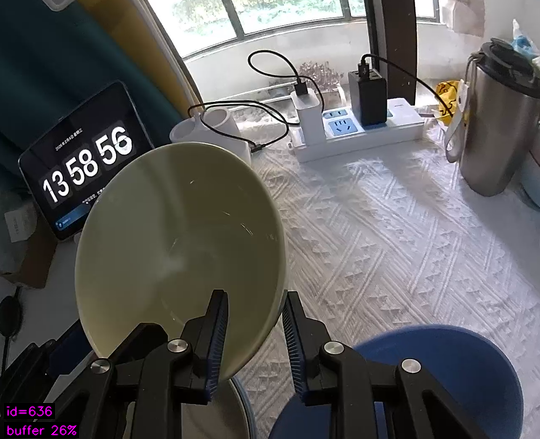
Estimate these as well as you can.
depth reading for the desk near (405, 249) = 233 mm
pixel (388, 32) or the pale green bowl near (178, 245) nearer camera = The pale green bowl near (178, 245)
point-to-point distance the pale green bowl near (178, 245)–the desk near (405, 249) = 209 mm
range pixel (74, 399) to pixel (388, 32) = 516 mm
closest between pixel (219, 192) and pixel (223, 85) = Pixel (219, 192)
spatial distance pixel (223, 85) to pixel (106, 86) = 1541 mm
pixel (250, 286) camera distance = 144 mm
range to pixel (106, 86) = 285 mm
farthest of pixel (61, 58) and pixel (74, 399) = Pixel (61, 58)
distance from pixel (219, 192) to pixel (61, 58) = 352 mm
